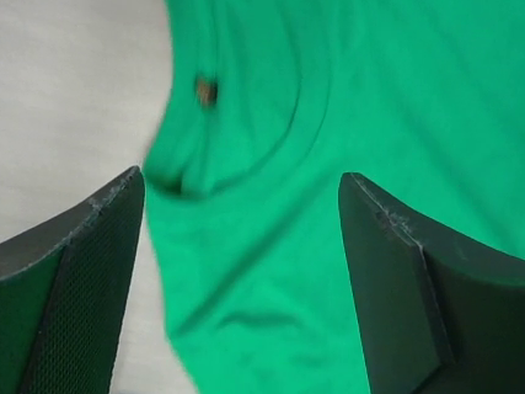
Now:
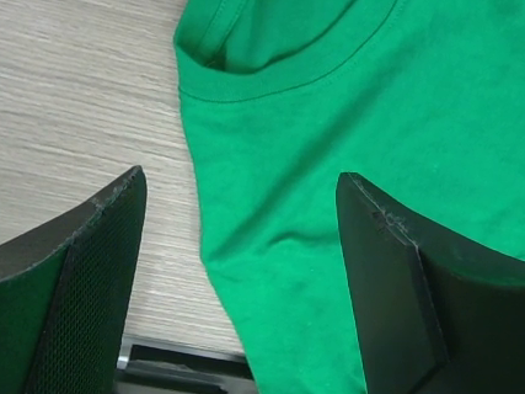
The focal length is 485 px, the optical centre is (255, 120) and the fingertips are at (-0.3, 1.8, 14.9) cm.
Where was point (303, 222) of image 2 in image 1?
[247, 307]
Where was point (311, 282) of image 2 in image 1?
[256, 356]
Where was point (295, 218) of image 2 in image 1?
[240, 304]
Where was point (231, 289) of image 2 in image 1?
[190, 359]
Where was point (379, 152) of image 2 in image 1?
[306, 255]
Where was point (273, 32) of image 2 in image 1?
[217, 169]
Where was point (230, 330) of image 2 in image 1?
[191, 391]
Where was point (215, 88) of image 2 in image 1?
[174, 209]
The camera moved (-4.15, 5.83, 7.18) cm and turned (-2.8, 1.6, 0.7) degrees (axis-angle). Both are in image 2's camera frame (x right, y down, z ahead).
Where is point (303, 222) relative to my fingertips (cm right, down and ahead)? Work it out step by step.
In image 1: (247, 307)
Lens distortion: small
Without the rotation = (247, 307) rotated by (2.8, -1.6, -0.7) degrees = (236, 281)
Shift in x = 236 − 303 = -67 px
Pixels from centre = 236 − 255 = -19 px
Depth = (focal length × move right − pixels from centre × move ahead) ÷ shift = (485 × (-4.15) − (-19) × 7.18) ÷ (-67) = (-2012.75 − (-136.42)) ÷ (-67) = -1876.33 ÷ (-67) = 28.0 cm
Right of the camera = (x − centre x) × depth ÷ focal length = (303 − 255) × 28.0 ÷ 485 = 2.8 cm
Down from the camera = (y − centre y) × depth ÷ focal length = (222 − 120) × 28.0 ÷ 485 = 5.9 cm
Offset = (right, down, depth) − fingertips = (2.8, 5.9, 28.0) − (-0.3, 1.8, 14.9) = (3.1, 4.1, 13.1) cm
Would closing now pinch that exact spot? no
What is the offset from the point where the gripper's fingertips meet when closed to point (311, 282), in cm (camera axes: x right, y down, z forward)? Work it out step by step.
In image 1: (256, 356)
Lens distortion: small
Without the rotation = (256, 356) rotated by (2.8, -1.6, -0.7) degrees = (245, 327)
Shift in x = 245 − 311 = -66 px
Pixels from centre = 245 − 255 = -10 px
Depth = (focal length × move right − pixels from centre × move ahead) ÷ shift = (485 × (-4.15) − (-10) × 7.18) ÷ (-66) = (-2012.75 − (-71.8)) ÷ (-66) = -1940.95 ÷ (-66) = 29.4 cm
Right of the camera = (x − centre x) × depth ÷ focal length = (311 − 255) × 29.4 ÷ 485 = 3.4 cm
Down from the camera = (y − centre y) × depth ÷ focal length = (282 − 120) × 29.4 ÷ 485 = 9.8 cm
Offset = (right, down, depth) − fingertips = (3.4, 9.8, 29.4) − (-0.3, 1.8, 14.9) = (3.7, 8.0, 14.5) cm
Would closing now pinch that exact spot? no
